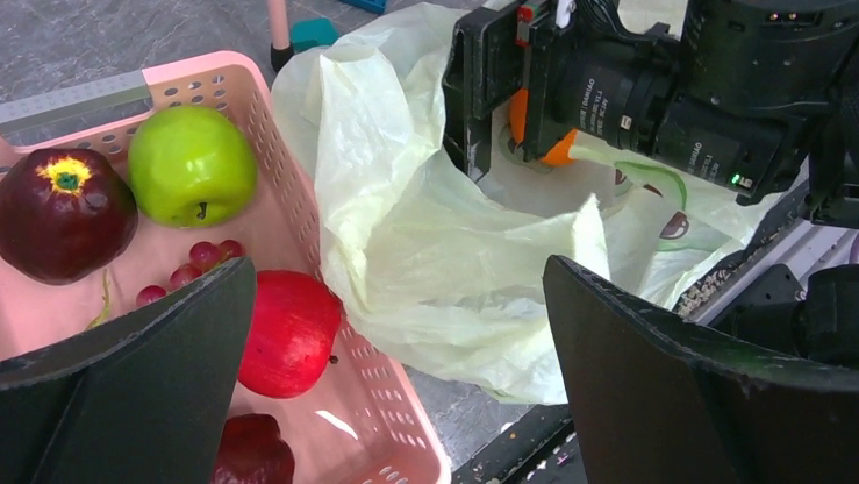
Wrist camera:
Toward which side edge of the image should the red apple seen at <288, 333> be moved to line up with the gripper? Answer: Right.
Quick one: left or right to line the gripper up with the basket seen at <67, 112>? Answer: Left.
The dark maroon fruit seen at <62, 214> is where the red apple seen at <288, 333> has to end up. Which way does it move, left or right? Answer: Left.
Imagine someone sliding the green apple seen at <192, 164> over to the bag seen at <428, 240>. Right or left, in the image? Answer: Right.
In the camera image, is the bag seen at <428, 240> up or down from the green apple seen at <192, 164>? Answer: Down.
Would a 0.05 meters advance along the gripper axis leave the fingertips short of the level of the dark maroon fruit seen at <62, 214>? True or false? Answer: True.
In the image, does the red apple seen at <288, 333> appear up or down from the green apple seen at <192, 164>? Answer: Down.
